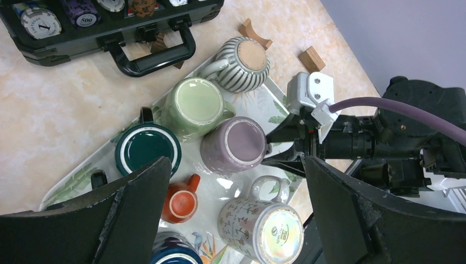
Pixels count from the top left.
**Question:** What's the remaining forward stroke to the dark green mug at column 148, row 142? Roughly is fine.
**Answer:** 10 cm

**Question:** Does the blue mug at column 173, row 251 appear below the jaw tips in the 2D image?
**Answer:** Yes

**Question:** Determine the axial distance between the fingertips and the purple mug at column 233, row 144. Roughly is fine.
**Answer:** 13 cm

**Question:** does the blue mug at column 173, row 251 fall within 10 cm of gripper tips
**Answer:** No

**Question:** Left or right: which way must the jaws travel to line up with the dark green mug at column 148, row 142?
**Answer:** Left

